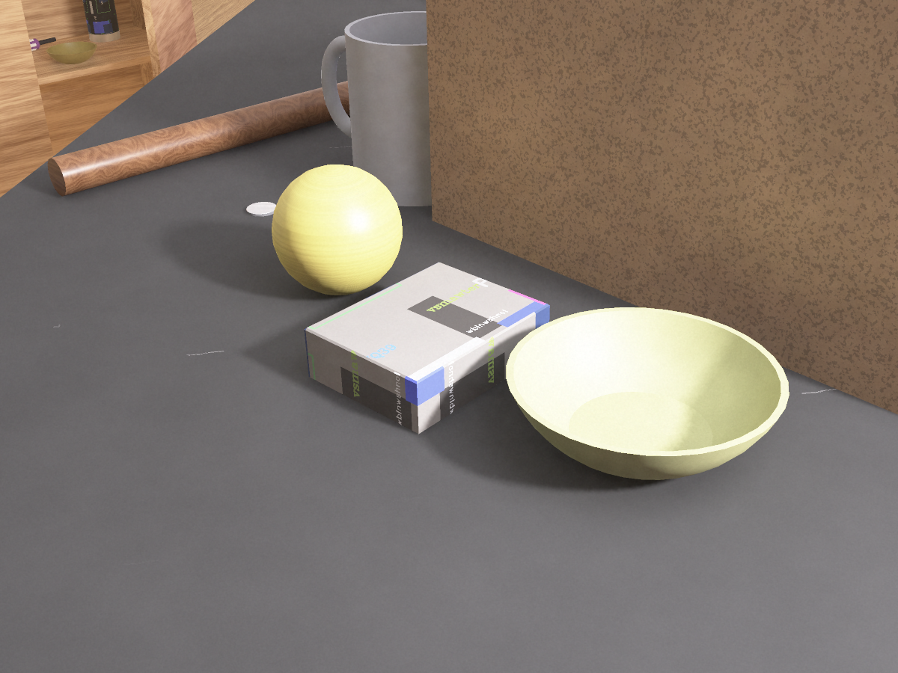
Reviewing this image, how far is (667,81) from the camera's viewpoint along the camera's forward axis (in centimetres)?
48.7

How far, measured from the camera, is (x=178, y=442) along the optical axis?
45.4 cm

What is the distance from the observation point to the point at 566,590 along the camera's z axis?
37.4cm

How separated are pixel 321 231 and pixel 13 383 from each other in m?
0.158

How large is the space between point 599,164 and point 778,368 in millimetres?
150

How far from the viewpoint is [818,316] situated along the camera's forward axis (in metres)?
0.474

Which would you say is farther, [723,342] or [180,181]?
[180,181]

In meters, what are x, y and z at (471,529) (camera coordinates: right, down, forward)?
(0.008, 0.072, 0.403)

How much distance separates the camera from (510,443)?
17.69 inches

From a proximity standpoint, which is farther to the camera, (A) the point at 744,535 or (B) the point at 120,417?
(B) the point at 120,417

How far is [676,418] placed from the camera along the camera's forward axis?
17.94 inches

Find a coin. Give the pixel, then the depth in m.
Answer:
(261, 209), 0.662 m

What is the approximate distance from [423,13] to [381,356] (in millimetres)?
309

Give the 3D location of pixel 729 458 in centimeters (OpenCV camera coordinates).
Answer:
(10.4, 4.5, 40.3)

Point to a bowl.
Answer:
[646,390]

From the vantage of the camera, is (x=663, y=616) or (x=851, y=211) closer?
(x=663, y=616)

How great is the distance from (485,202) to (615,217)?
93mm

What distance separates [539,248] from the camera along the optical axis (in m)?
0.588

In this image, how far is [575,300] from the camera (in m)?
0.557
